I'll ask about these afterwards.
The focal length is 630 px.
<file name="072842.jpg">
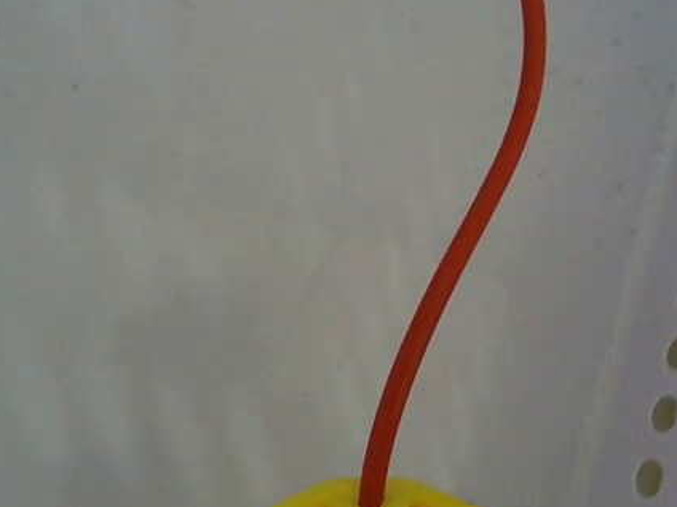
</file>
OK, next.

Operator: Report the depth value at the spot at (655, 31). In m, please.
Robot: 0.172 m
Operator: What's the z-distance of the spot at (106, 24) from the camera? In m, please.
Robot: 0.142 m
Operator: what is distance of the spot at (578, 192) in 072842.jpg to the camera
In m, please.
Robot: 0.160 m
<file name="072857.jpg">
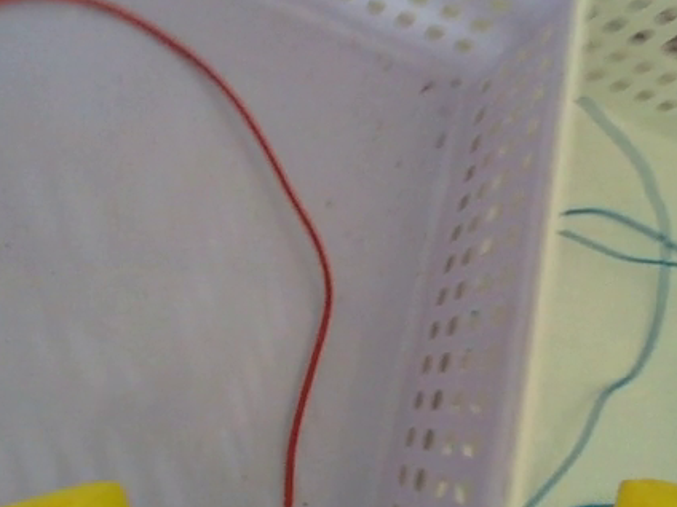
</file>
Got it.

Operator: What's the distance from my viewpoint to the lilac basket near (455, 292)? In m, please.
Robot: 0.251 m
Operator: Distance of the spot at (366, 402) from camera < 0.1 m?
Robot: nope
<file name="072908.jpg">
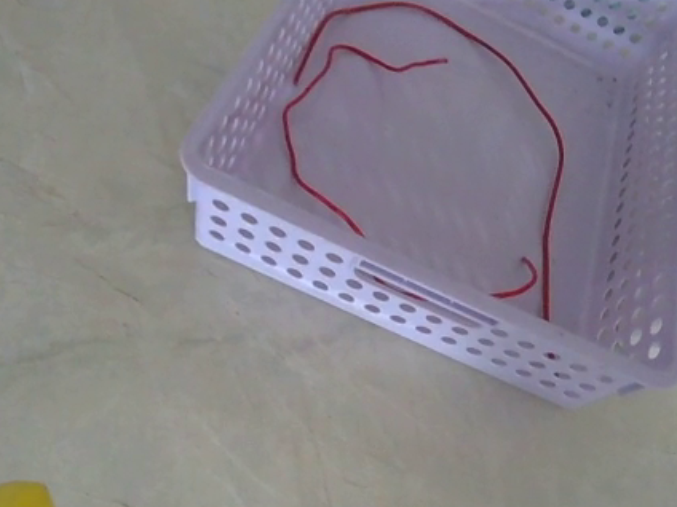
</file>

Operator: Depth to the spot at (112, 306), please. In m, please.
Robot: 0.319 m
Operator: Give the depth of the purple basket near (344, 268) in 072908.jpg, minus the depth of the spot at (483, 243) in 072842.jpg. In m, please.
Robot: 0.151 m
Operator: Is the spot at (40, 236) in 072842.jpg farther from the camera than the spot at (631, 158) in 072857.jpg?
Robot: nope
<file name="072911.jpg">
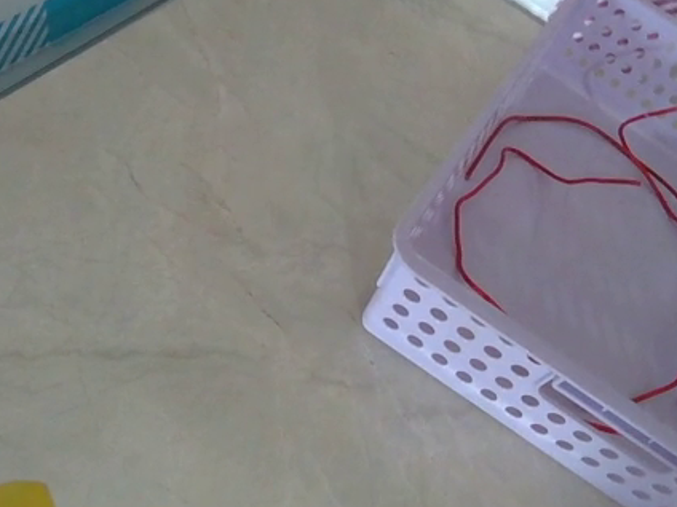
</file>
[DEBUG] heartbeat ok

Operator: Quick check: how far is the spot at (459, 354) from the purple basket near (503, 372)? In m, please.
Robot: 0.022 m
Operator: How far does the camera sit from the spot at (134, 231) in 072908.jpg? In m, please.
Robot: 0.342 m
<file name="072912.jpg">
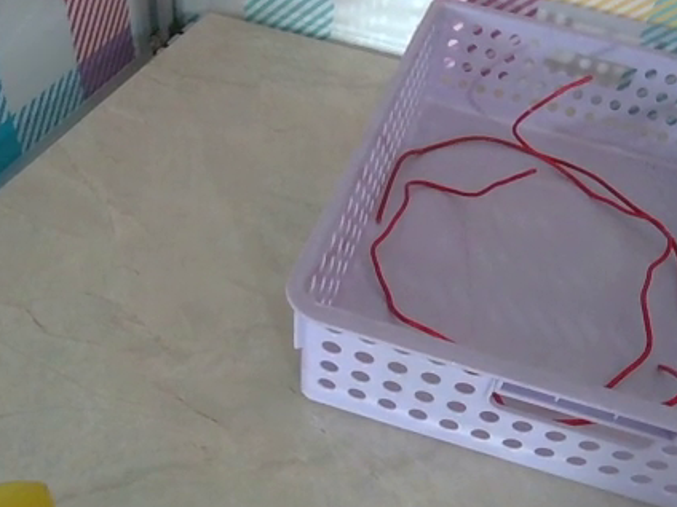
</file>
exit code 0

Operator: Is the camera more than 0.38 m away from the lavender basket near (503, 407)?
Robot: nope
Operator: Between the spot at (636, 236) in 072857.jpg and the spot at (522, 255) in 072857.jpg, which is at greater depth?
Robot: the spot at (636, 236) in 072857.jpg
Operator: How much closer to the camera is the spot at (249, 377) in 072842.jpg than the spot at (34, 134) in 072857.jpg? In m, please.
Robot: 0.111 m
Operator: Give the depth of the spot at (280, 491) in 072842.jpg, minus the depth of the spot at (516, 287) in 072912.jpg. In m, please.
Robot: -0.241 m
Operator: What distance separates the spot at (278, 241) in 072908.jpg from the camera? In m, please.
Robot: 0.304 m
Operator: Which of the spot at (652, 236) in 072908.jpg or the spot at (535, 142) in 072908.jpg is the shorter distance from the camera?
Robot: the spot at (652, 236) in 072908.jpg
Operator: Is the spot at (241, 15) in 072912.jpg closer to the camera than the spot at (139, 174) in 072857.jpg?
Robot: nope
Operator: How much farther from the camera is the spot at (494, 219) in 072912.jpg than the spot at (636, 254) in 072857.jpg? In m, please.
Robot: 0.110 m
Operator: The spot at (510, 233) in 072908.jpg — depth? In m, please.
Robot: 0.404 m
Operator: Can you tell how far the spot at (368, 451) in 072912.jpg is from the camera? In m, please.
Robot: 0.294 m
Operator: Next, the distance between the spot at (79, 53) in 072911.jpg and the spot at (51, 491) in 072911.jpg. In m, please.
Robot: 0.254 m
